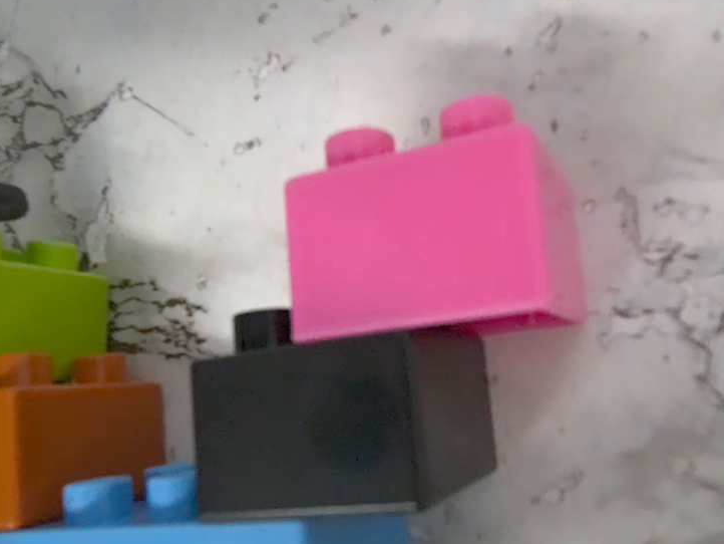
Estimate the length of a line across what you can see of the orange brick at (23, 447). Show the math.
Actual size ≈ 2.5 cm
Edges: (21, 355), (25, 526)
Apparent size = √((25 - 21)² + (526 - 355)²) = 171 px
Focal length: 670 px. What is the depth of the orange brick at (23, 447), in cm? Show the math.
Distance = focal length · actual size / apparent size = 670 · 2.5 / 171 = 9.8 cm
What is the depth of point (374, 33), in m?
0.117
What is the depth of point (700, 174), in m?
0.095
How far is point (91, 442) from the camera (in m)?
0.108
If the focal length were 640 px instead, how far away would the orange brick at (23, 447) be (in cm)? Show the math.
Distance = focal length · actual size / apparent size = 640 · 2.5 / 171 = 9.4 cm
